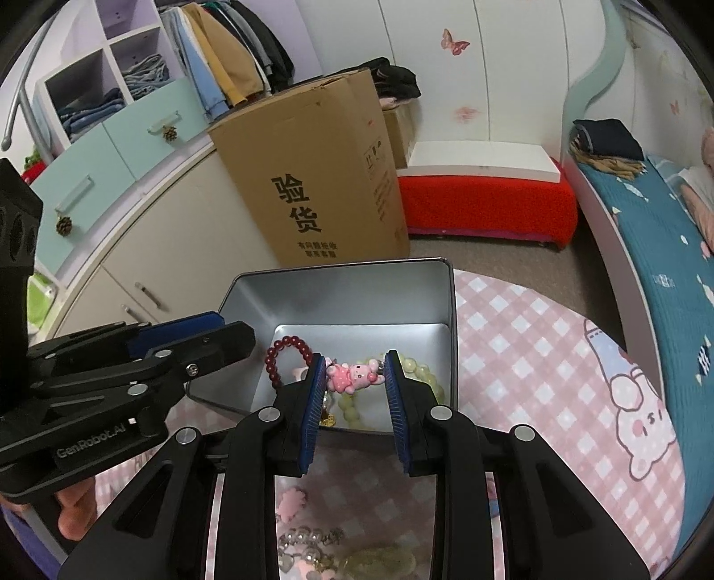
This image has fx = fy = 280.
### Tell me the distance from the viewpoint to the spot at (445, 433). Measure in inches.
That's 2.7 inches.

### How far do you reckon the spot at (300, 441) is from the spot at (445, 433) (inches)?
About 1.6 inches.

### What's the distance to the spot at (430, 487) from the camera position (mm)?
126 millimetres.

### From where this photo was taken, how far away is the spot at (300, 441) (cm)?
I'd say 7.0 centimetres.

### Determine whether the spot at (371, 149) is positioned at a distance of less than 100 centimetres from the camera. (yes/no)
Yes.

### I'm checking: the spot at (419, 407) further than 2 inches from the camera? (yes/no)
Yes.

